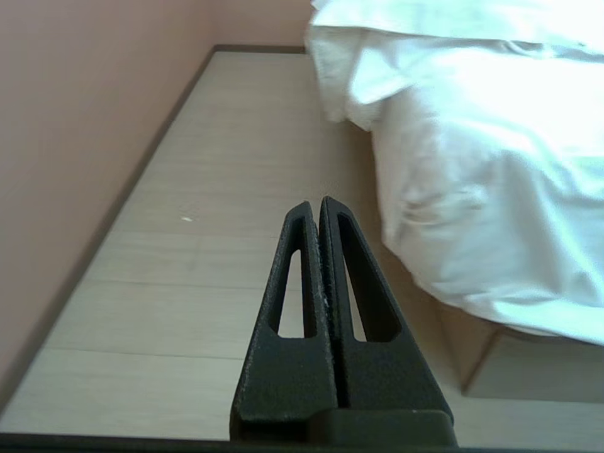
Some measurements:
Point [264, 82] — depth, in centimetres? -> From the lens, point [264, 82] is about 198.5 cm away.
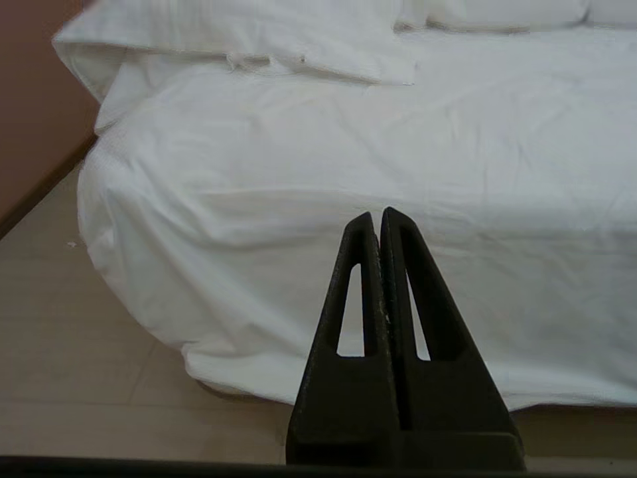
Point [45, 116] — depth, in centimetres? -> From the lens, point [45, 116] is about 138.1 cm away.
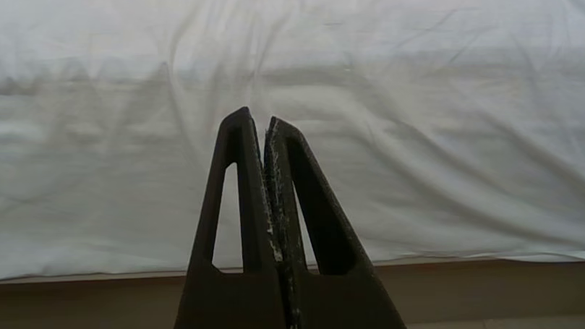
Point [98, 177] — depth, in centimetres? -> From the lens, point [98, 177] is about 39.4 cm away.
